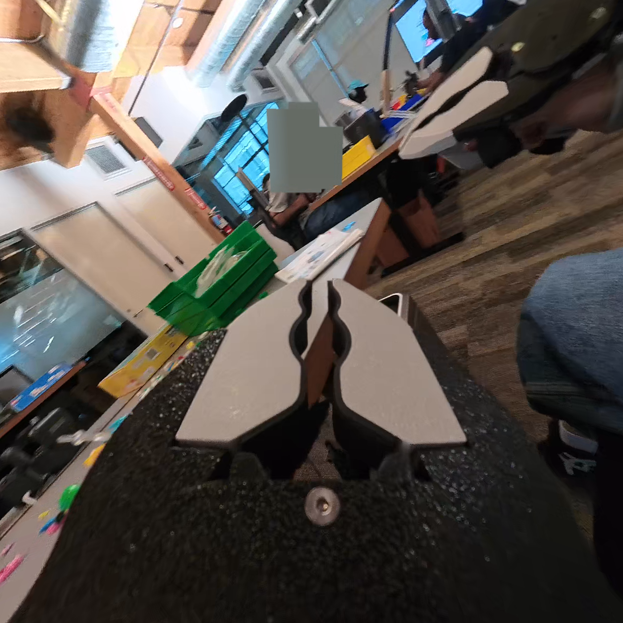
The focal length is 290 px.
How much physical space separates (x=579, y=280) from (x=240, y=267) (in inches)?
20.37

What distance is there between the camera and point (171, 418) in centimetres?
6.9

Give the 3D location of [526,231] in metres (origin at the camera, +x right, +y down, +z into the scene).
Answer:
(1.029, -0.384, 1.351)

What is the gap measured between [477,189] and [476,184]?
10.0cm

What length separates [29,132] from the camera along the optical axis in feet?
11.282

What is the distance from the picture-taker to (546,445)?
0.683 metres

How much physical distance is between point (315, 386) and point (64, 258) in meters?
4.688

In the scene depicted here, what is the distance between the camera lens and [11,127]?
131.70 inches

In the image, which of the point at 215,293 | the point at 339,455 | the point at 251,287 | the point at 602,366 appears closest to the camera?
the point at 602,366

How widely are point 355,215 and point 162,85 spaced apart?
5264 mm

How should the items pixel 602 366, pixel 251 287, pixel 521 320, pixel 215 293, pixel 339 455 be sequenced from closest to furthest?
pixel 602 366 < pixel 339 455 < pixel 521 320 < pixel 215 293 < pixel 251 287

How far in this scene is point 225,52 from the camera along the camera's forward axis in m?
4.072

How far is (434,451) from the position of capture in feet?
0.204

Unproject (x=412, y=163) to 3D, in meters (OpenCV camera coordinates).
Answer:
(0.770, -1.126, 2.164)

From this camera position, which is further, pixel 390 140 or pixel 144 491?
pixel 390 140

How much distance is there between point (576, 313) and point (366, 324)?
0.730 feet

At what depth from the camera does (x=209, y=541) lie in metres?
0.047

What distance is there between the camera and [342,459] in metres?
0.258

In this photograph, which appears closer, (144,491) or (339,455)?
(144,491)

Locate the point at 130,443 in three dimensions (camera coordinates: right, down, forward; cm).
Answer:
(-3.8, 2.8, 6.5)

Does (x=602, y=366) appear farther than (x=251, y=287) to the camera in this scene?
No

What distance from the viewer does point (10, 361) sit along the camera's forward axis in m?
3.128

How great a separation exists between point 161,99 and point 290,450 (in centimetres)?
578.9
